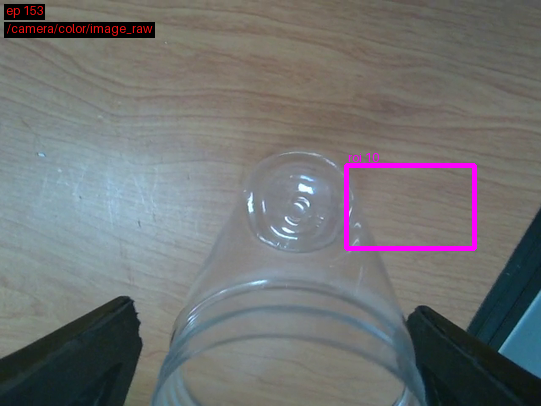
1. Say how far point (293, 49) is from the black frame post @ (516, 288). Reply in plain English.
roughly 19.0 cm
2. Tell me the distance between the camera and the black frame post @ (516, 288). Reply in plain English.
Around 19.8 cm.
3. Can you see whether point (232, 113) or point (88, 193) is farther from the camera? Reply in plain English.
Point (88, 193) is the more distant one.
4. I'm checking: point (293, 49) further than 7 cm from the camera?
yes
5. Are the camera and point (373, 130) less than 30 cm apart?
yes
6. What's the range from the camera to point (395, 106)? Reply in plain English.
It's about 15.4 cm away.
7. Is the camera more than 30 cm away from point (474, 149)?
no
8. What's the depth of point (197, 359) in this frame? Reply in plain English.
23.6 cm, roughly.
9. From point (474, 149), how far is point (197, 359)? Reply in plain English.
It comes to 21.9 cm.
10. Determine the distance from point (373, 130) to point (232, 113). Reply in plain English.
The distance is about 6.9 cm.
